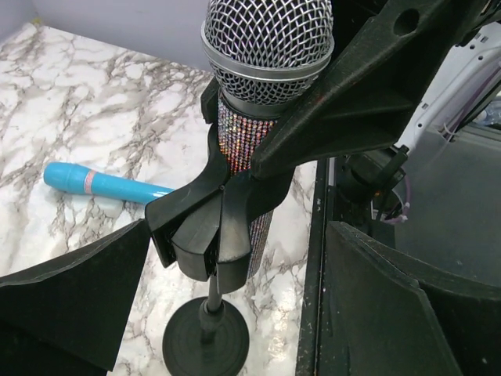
Question: If a crop box centered on the microphone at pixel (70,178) were slid until it was centered on the glitter mic, would it slide left or right?
Answer: Right

Question: In a frame centered on the microphone with image x pointing right, is the x coordinate of the glitter mic negative or positive?
Answer: Positive

Question: If both were identical tools, which would look smaller to this wrist camera, the microphone or the glitter mic?
Answer: The microphone

